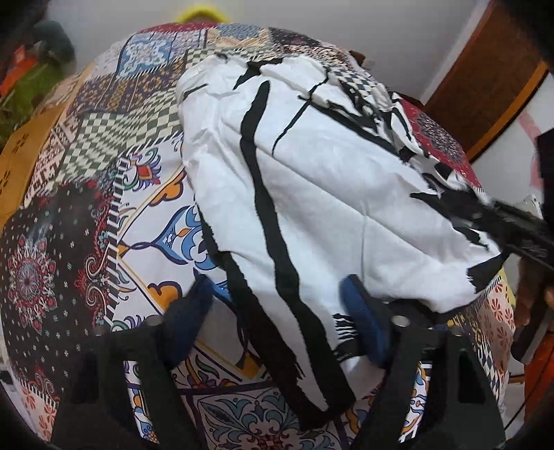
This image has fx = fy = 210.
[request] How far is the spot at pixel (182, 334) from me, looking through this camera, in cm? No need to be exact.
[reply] roughly 7 cm
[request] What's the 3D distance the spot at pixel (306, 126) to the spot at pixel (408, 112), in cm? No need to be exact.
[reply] roughly 27 cm
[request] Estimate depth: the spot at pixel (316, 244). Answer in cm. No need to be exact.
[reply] roughly 11 cm
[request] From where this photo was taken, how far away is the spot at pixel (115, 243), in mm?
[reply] roughly 135 mm
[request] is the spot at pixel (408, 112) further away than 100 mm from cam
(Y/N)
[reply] Y
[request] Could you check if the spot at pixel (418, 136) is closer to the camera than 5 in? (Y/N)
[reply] N
